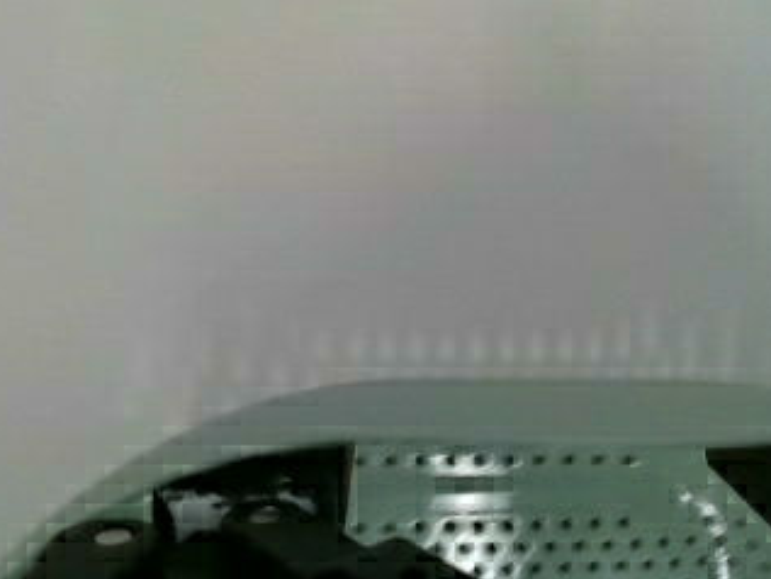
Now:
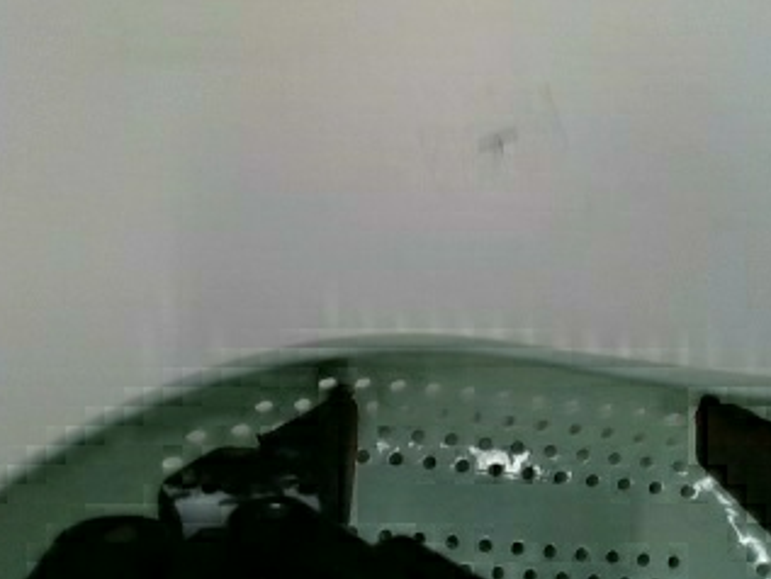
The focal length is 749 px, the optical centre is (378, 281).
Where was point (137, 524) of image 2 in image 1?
on the gripper
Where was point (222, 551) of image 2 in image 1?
on the gripper
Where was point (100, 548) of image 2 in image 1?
on the gripper
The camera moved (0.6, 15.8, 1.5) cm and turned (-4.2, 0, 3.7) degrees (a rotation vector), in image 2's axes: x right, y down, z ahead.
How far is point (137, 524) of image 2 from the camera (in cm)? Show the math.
In image 1: it moves with the camera, so can't triangulate
Estimated depth ≈ 9.6 cm
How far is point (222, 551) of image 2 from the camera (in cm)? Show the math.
In image 1: it moves with the camera, so can't triangulate
Estimated depth ≈ 10.1 cm
